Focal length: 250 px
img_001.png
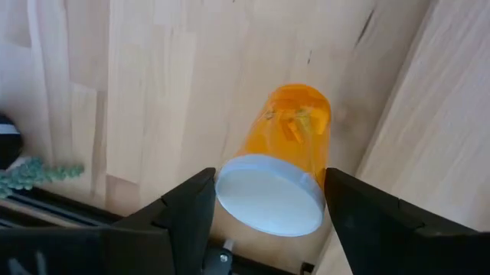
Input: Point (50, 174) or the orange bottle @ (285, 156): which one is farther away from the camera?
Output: point (50, 174)
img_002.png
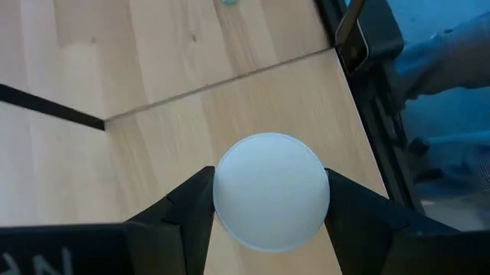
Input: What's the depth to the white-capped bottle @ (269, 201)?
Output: 9.3 cm
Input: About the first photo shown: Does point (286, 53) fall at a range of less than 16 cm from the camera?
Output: no
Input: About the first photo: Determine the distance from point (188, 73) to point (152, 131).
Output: 8.1 cm
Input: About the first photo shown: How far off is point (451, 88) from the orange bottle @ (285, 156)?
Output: 15.9 cm
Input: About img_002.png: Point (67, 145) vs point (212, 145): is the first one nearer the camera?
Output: no
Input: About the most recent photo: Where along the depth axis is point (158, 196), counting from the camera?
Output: 19.2 cm
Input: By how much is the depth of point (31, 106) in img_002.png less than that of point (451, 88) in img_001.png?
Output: 2.5 cm
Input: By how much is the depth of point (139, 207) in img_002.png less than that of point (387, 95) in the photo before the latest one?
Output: 3.0 cm
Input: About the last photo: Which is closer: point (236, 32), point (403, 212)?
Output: point (403, 212)
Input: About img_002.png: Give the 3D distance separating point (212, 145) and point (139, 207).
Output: 7.5 cm
